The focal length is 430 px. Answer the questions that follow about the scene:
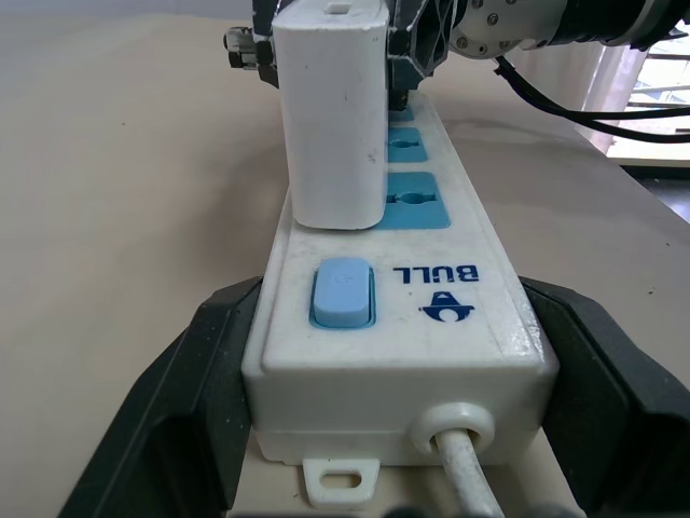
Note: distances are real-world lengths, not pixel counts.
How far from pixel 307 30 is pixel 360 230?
0.155 feet

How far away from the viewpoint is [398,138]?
0.17m

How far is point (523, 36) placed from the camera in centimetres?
22.4

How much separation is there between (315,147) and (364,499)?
0.247ft

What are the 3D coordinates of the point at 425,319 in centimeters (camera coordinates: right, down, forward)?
(1.6, 1.1, 8.3)

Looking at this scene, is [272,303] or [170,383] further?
[272,303]

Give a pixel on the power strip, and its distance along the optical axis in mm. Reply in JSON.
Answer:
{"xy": [404, 325], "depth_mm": 82}

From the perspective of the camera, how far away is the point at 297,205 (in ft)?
0.34

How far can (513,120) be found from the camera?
0.29 metres

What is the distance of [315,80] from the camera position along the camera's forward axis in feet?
0.27

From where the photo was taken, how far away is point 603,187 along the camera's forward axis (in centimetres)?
21.5

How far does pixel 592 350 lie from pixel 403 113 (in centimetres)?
14.5

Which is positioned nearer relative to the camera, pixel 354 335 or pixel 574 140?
pixel 354 335

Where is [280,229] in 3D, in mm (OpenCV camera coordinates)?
(-17, -8, 111)

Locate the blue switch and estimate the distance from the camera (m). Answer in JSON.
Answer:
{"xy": [342, 294], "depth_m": 0.084}

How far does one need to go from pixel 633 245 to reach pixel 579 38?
12.8 cm

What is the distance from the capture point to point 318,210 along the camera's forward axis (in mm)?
103

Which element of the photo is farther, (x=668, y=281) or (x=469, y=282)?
(x=668, y=281)

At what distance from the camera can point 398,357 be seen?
76 millimetres
